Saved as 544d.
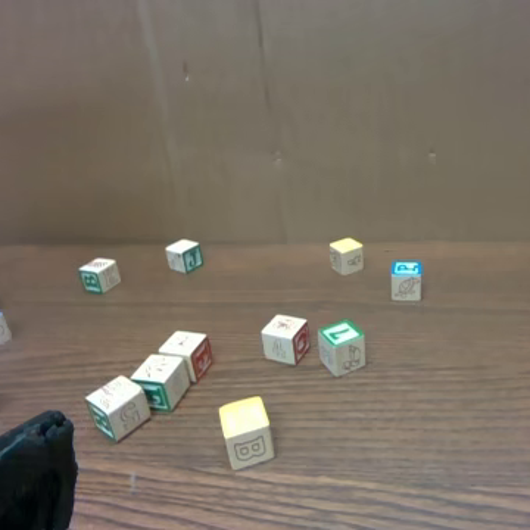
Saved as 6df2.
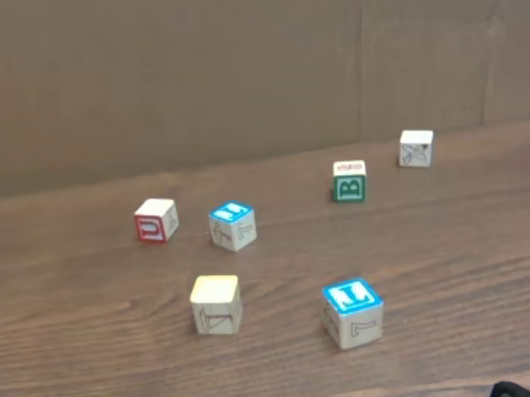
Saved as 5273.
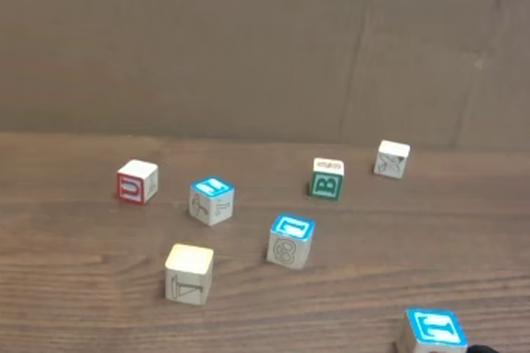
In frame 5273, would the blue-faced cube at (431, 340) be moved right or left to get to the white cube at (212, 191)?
left
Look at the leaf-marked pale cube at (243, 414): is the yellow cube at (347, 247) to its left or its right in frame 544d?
right
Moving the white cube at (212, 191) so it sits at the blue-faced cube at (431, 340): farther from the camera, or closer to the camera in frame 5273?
closer
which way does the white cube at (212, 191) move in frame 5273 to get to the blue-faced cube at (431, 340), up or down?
down
